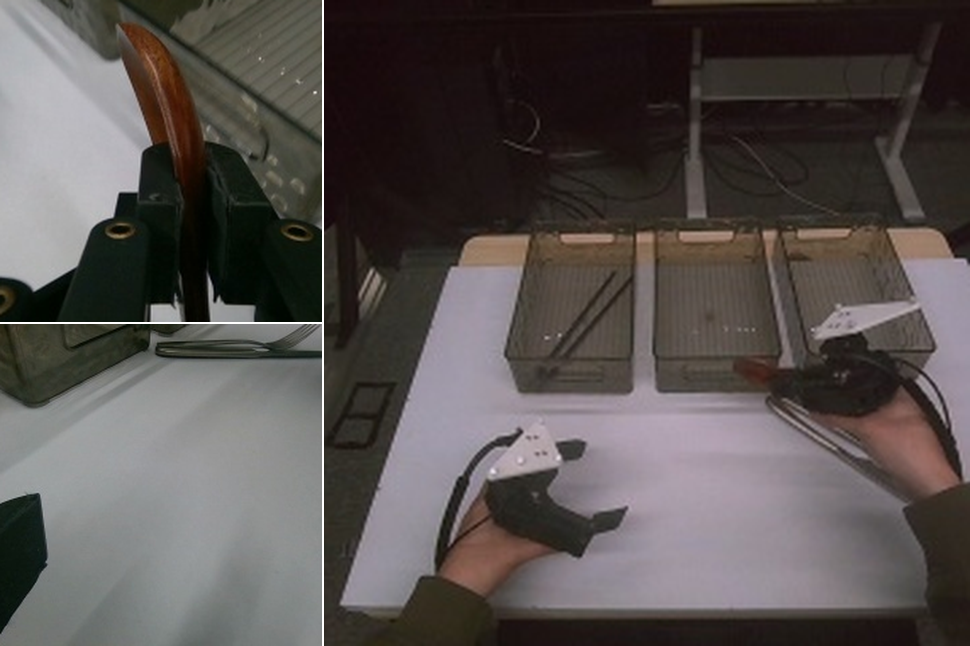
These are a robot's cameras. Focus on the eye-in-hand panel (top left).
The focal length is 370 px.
Query: What distance separates the spot at pixel (x=187, y=272) from the camera? I need it in centimeters. Digits only.
Result: 8.6
Query: Compare the depth of the spot at pixel (x=314, y=180) and the spot at pixel (x=275, y=316). Which is farther?
Result: spot at pixel (x=314, y=180)
Query: Give me the difference in range between the spot at pixel (x=282, y=19) and the spot at pixel (x=241, y=288), the first being farther. I need it in centimeters. Digits only.
Result: 20.9
Query: Give me the direct distance from the spot at pixel (x=275, y=316) to the spot at pixel (x=272, y=2). I need it in centimeters. Digits only.
Result: 28.8
